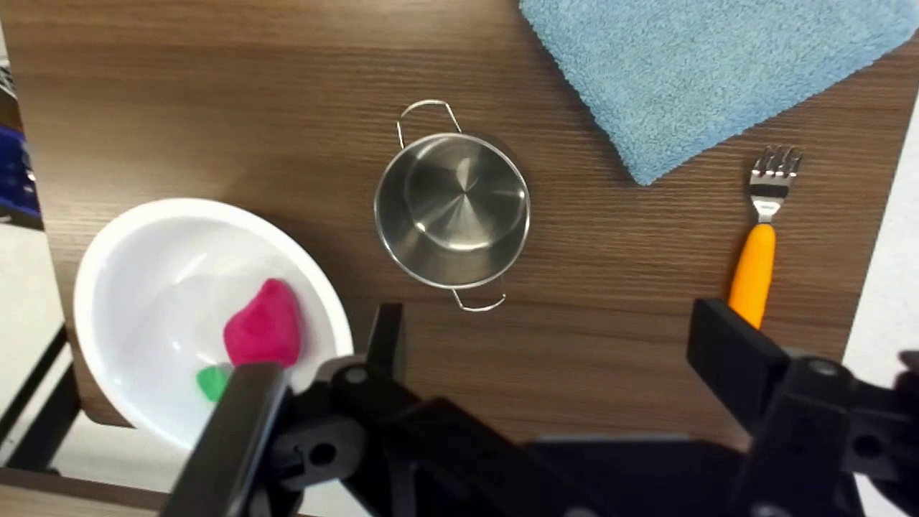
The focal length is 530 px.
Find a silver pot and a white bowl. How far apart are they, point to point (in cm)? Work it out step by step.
Silver pot: pixel (452, 210), depth ≈ 38.2 cm
White bowl: pixel (144, 309), depth ≈ 43.5 cm
Gap across the image ≈ 26.6 cm
Depth gap = 43.5 - 38.2 = 5.3 cm
Distance = sqrt(gap across the image^2 + depth gap^2) = sqrt(26.6^2 + 5.3^2) = 27.1 cm
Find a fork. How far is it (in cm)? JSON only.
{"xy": [761, 252], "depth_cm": 34.5}
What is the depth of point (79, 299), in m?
0.40
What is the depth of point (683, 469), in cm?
8.9
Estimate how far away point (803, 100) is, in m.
0.33
